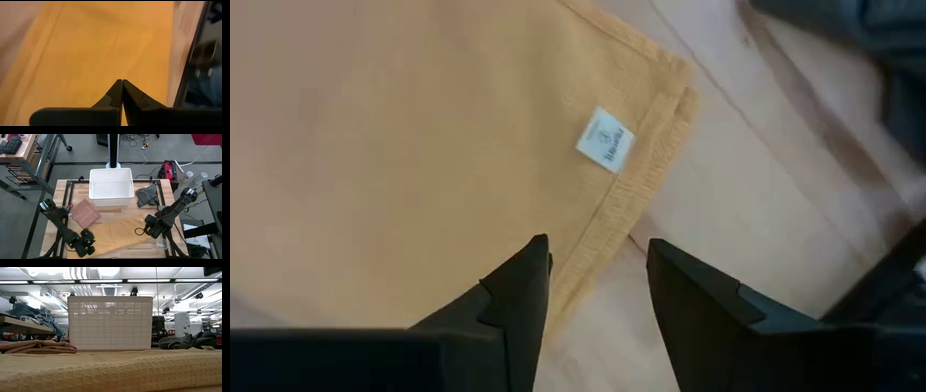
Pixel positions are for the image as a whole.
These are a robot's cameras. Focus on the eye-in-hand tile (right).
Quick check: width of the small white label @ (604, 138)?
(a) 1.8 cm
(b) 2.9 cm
b
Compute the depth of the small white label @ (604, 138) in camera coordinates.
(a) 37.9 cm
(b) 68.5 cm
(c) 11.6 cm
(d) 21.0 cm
d
